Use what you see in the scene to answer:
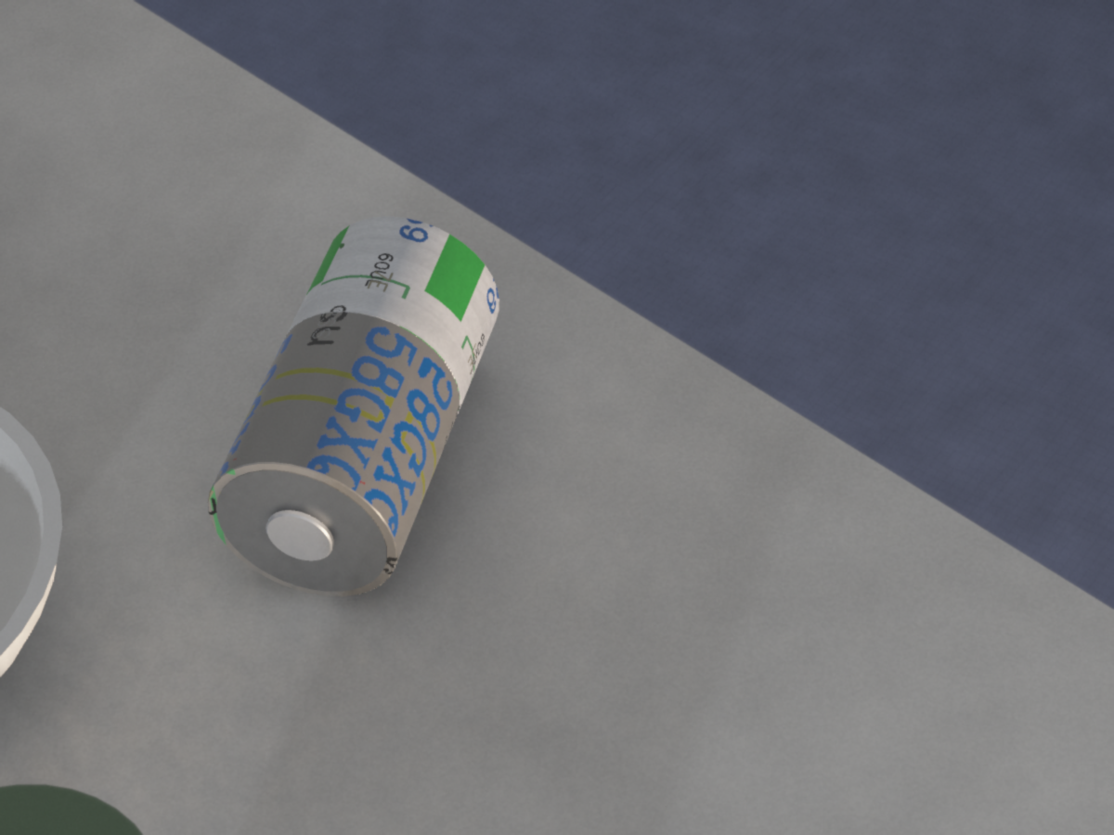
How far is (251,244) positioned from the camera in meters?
0.46

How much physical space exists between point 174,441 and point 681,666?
105 mm

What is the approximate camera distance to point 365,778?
37.7 centimetres

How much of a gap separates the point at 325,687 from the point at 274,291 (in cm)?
9.6

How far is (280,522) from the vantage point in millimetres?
389

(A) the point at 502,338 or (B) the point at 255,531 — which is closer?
(B) the point at 255,531

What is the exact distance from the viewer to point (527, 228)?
2406 mm

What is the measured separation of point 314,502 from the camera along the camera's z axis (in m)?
0.38

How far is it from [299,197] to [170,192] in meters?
0.03

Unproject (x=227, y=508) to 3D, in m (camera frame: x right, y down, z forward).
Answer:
(-0.054, 0.015, 0.392)

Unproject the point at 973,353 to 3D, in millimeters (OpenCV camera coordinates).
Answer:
(397, -61, 2262)

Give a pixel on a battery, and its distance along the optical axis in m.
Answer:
(356, 408), 0.389 m

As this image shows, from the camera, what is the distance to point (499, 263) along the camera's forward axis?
458mm

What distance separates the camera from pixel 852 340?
2.28 metres

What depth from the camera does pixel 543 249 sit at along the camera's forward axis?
2.38m

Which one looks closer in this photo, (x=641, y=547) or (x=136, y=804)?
(x=136, y=804)

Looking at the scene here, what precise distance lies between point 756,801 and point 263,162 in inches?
7.12

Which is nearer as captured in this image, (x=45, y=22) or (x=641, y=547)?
(x=641, y=547)
